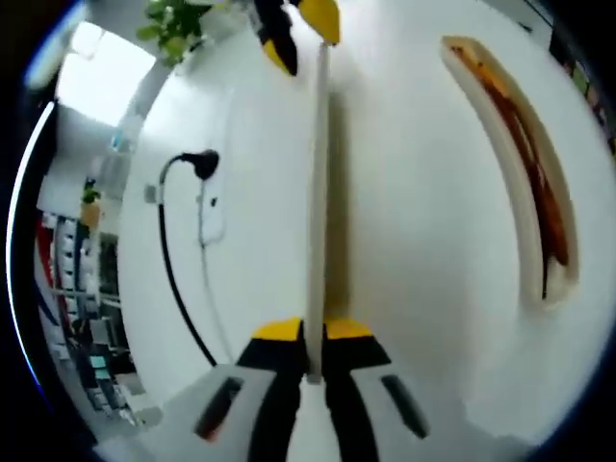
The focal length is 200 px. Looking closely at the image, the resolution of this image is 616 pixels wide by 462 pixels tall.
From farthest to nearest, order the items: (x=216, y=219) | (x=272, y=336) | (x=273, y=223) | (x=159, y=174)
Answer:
1. (x=159, y=174)
2. (x=216, y=219)
3. (x=273, y=223)
4. (x=272, y=336)

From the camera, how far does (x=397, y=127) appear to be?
127mm

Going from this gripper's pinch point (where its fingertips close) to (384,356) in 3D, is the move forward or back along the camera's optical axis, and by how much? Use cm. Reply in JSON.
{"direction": "back", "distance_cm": 6.2}

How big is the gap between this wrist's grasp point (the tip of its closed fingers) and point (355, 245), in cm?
4.9

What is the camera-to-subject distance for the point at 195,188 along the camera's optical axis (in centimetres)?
21.6

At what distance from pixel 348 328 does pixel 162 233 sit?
0.166 m

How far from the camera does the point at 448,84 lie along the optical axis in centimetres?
11.1

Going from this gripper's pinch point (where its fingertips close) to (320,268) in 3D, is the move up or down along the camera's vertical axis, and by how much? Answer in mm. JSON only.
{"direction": "up", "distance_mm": 33}

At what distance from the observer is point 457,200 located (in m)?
0.104

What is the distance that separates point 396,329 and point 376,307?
0.066 ft

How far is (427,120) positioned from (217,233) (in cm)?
21.1

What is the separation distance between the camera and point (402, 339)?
10.6 centimetres

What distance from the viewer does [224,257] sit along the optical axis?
0.576ft

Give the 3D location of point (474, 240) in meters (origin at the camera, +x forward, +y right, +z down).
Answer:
(0.096, 0.100, 0.007)

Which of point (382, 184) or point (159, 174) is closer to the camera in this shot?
point (382, 184)

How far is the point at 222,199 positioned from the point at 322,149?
13.5 cm

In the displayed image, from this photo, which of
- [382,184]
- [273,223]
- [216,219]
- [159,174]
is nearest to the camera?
[382,184]

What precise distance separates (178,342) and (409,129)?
35.8 centimetres

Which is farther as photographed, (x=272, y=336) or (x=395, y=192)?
(x=395, y=192)

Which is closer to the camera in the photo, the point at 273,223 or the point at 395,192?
the point at 395,192

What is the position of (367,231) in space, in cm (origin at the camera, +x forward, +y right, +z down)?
(12.7, 3.4, 0.2)

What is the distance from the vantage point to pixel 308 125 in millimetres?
159

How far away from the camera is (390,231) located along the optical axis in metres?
0.121

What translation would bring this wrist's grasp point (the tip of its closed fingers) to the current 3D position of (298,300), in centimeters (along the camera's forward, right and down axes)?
(1.4, -0.8, 0.2)

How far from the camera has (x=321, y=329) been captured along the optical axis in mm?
81

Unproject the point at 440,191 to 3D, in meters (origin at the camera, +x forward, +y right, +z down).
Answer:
(0.110, 0.081, -0.024)

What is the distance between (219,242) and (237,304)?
6.2cm
